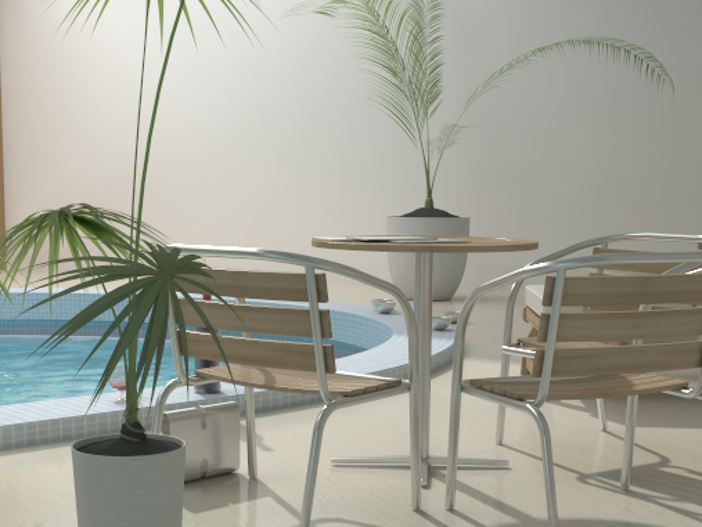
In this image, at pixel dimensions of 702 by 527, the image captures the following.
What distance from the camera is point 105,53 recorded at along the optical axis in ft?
38.8

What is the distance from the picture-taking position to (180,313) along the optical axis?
2298 millimetres

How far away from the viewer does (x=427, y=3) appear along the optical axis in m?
10.5

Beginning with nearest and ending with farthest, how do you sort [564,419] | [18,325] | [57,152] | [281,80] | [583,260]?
[583,260], [564,419], [18,325], [281,80], [57,152]

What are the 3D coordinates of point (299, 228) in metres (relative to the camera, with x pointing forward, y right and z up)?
(11.13, -0.46, 0.31)

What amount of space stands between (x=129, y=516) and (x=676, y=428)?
2638 mm

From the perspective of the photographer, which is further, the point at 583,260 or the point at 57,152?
the point at 57,152

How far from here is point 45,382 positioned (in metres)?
7.03

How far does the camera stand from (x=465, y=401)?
16.7 ft

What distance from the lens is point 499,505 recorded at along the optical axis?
11.2 ft

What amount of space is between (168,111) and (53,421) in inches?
303

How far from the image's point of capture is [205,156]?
1147 centimetres

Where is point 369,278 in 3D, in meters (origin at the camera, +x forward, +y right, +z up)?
(3.09, 0.04, -0.04)

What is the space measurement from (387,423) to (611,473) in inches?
40.4

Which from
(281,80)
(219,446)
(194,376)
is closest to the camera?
(194,376)

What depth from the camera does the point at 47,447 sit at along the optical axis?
13.4 feet

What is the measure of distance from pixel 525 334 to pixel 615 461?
137 inches

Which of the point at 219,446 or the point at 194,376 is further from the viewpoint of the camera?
the point at 219,446

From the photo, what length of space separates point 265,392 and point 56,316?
468cm

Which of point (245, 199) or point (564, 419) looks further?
point (245, 199)

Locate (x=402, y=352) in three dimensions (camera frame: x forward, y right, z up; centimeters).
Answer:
(600, 25, -43)

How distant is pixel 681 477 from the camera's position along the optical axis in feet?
12.4

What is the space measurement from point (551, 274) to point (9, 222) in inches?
220
